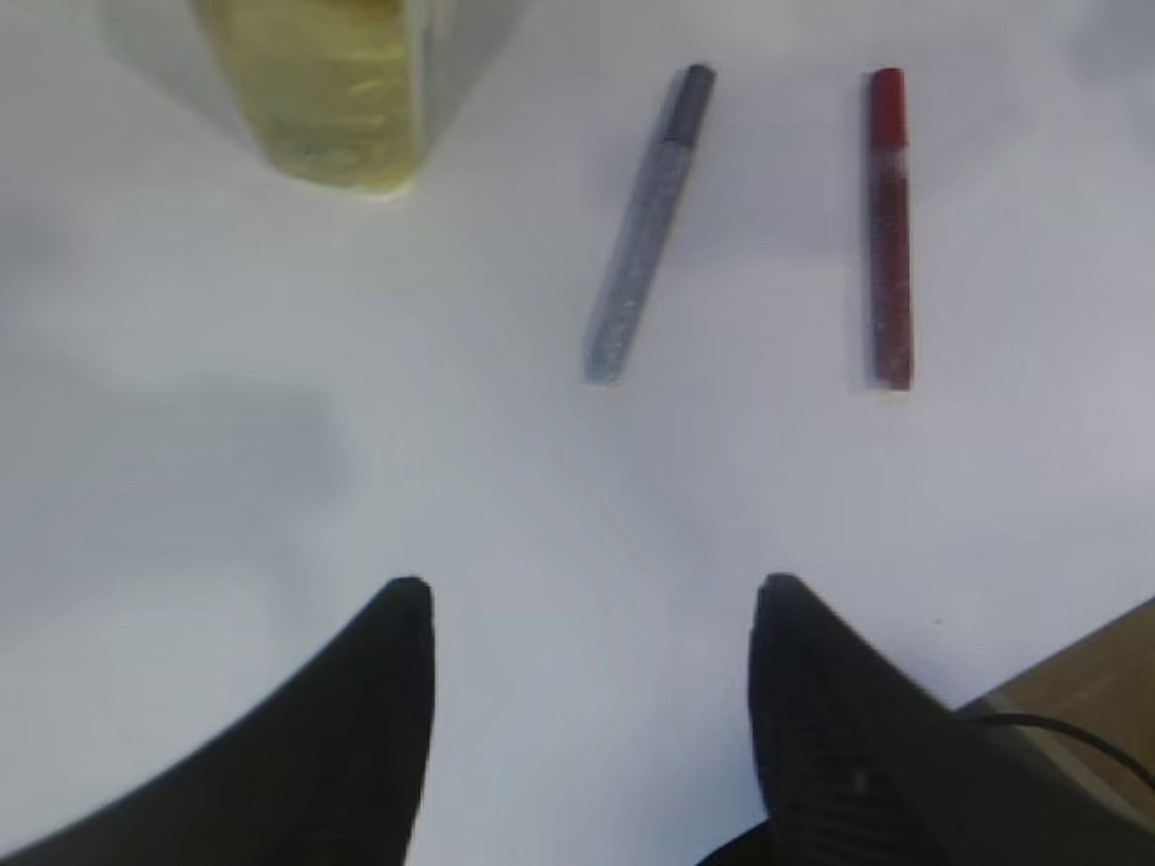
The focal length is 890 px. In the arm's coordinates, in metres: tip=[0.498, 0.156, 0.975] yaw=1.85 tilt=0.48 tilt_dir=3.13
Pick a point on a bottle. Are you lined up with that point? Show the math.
Bottle: at (318, 71)
Where the gripper would land: (499, 540)
Error right in the image ≈ -0.058 m
Error up in the image ≈ 0.135 m
Image right, in the arm's axes = (cos(yaw), sin(yaw)) = (cos(1.85), sin(1.85)) = (-0.276, 0.961)
Image up, in the arm's axes = (-sin(yaw), cos(yaw)) = (-0.961, -0.276)
Move = error right × image right + error up × image up = -0.058 × (-0.276, 0.961) + 0.135 × (-0.961, -0.276) = (-0.114, -0.093) m
Target = tip + move = (0.498, 0.156) + (-0.114, -0.093) = (0.384, 0.063) m
Length of the move = √((-0.114)² + (-0.093)²) = 0.147 m
Lined up (within 0.02 m)? 0.147 ≥ 0.02, so no
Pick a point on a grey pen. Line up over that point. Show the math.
Grey pen: at (663, 175)
Where the gripper would land: (499, 540)
Error right in the image ≈ 0.061 m
Error up in the image ≈ 0.142 m
Image right, in the arm's axes = (cos(yaw), sin(yaw)) = (cos(1.85), sin(1.85)) = (-0.276, 0.961)
Image up, in the arm's axes = (-sin(yaw), cos(yaw)) = (-0.961, -0.276)
Move = error right × image right + error up × image up = 0.061 × (-0.276, 0.961) + 0.142 × (-0.961, -0.276) = (-0.153, 0.019) m
Target = tip + move = (0.498, 0.156) + (-0.153, 0.019) = (0.345, 0.175) m
Length of the move = √((-0.153)² + 0.019²) = 0.154 m
Lined up to begin with (within 0.02 m)? 0.154 ≥ 0.02, so no
